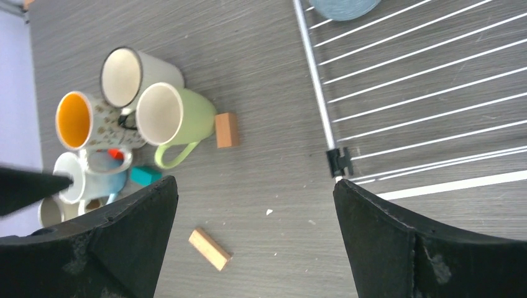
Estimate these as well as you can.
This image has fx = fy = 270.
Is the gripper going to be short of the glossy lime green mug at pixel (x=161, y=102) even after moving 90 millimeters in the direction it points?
yes
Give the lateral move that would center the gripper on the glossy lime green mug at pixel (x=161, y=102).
left: 0.137 meters
